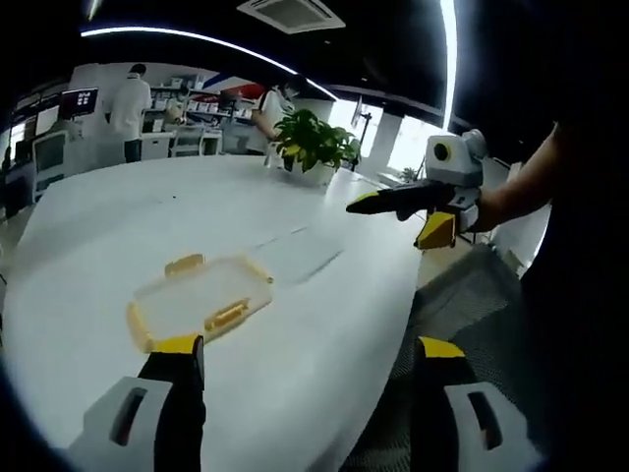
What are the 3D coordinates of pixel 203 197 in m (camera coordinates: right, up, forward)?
(-0.291, 0.123, 0.499)

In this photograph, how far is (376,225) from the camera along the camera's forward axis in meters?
0.675

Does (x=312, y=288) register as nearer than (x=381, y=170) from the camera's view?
Yes

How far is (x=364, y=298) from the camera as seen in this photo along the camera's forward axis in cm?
32.6

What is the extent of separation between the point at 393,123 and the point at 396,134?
13.93 inches

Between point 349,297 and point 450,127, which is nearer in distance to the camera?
point 349,297

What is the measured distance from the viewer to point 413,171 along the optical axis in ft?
13.507

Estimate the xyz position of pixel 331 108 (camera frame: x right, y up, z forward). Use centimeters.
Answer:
(63.2, 424.2, 558.5)

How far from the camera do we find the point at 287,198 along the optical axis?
0.662m

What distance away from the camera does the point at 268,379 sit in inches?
6.75

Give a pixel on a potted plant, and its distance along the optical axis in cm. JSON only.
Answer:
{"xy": [314, 146], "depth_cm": 76.4}

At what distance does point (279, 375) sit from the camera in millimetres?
179

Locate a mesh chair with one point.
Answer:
(472,295)

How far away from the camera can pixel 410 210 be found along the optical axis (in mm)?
264

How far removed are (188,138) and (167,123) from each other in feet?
5.896

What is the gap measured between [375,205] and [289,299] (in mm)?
172

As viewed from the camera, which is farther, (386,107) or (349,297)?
(386,107)

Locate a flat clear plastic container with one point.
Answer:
(201, 300)

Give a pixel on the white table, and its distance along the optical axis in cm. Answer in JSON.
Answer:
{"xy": [324, 295], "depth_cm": 30.8}

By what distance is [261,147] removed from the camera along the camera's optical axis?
1.626 metres

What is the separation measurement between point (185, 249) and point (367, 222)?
1.783 ft
